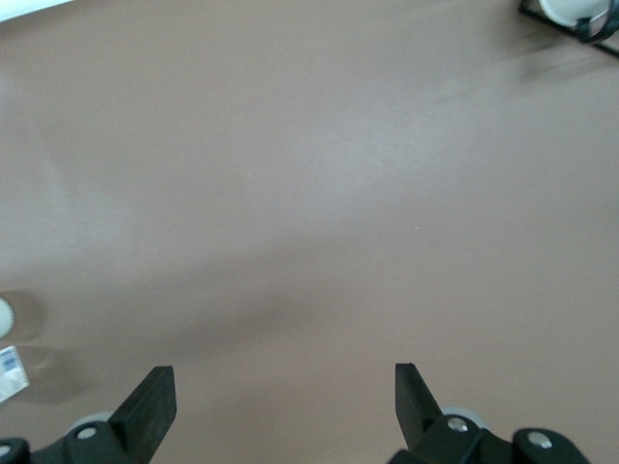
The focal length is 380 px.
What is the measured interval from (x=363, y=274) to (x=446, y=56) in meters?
0.339

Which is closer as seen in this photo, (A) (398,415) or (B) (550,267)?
(A) (398,415)

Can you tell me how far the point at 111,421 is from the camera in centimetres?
11.4

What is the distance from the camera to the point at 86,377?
61.2 centimetres

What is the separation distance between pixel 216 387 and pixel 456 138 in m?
0.538

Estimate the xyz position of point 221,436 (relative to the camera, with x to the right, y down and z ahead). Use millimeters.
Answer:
(-150, 336, 614)

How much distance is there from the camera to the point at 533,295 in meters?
0.568

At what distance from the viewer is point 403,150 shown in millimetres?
551

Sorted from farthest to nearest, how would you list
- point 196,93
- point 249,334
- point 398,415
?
point 249,334 > point 196,93 > point 398,415

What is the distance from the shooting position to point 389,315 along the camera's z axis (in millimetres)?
580

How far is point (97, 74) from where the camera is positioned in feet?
1.823

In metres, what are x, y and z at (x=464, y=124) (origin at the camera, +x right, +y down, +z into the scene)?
(0.223, -0.160, 0.543)

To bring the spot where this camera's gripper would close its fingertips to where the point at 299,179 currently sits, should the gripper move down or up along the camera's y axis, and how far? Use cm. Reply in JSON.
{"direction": "up", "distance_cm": 14.1}

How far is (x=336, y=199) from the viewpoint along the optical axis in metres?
0.563

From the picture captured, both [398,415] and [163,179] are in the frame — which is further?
[163,179]

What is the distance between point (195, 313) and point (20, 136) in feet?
1.256

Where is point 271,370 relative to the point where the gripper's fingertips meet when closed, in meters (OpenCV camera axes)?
(-0.054, 0.160, 0.434)

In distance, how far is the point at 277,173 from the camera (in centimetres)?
56.2

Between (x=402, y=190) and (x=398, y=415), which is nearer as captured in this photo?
(x=398, y=415)

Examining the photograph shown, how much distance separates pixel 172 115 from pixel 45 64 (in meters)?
0.206

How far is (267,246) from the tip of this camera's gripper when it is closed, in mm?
417

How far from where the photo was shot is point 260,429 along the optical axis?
24.00 inches

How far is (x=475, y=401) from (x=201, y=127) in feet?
1.977

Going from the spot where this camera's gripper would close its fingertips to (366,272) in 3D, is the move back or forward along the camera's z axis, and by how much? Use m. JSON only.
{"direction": "forward", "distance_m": 0.409}

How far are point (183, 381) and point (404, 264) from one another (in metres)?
0.402

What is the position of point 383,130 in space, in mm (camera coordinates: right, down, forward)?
(105, -151, 549)

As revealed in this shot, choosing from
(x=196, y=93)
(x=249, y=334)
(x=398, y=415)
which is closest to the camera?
(x=398, y=415)
